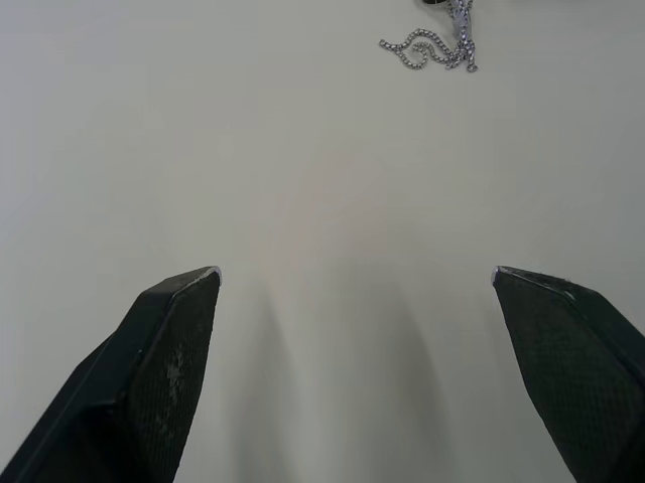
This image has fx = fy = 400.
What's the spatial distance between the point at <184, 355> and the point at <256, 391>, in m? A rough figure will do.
About 0.06 m.
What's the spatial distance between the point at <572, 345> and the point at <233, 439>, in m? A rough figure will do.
About 0.10 m.
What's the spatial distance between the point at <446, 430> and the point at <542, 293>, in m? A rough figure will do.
About 0.06 m.
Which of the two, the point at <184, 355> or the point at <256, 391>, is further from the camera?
The point at <256, 391>.
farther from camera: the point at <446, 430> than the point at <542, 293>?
Yes.
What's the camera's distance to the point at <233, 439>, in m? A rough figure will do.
About 0.12 m.
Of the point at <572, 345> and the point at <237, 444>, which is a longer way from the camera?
The point at <237, 444>.
